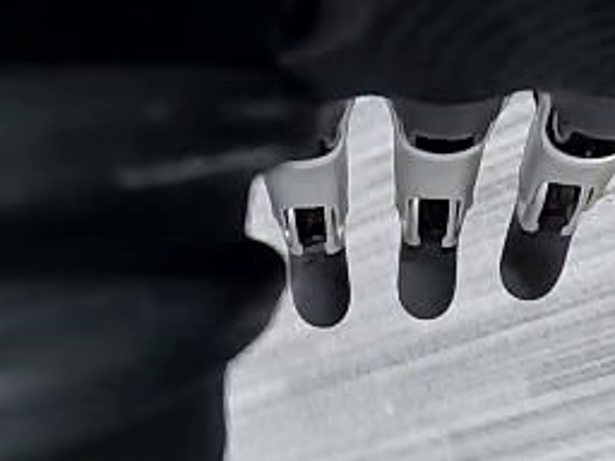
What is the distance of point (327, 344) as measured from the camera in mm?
691

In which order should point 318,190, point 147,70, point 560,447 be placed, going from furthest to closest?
point 560,447 > point 318,190 > point 147,70

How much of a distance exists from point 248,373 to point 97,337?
0.693 m

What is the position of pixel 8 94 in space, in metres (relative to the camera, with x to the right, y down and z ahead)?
(-0.017, -0.007, 0.045)

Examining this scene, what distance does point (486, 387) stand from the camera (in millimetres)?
589

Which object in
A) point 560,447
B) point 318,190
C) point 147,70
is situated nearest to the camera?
point 147,70

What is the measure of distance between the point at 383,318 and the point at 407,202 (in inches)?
20.73

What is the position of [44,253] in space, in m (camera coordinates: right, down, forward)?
(-0.017, 0.002, 0.049)

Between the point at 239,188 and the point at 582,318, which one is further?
the point at 582,318

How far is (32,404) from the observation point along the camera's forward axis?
5.2cm

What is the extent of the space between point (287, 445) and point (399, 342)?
153 mm

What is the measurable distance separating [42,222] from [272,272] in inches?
0.83

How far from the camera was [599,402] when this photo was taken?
53.2 centimetres

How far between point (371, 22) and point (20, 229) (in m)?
0.035

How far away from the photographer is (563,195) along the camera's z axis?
128mm

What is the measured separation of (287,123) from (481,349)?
1.881ft

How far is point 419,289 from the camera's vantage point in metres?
0.168

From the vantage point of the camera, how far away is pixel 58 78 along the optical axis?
4.6 cm

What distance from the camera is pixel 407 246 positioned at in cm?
16.1

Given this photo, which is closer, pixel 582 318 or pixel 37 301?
pixel 37 301

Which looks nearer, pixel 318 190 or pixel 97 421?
pixel 97 421

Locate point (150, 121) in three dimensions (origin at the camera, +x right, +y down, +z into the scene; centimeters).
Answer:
(-1.0, -0.7, 5.0)

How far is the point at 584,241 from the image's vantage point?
0.575 metres
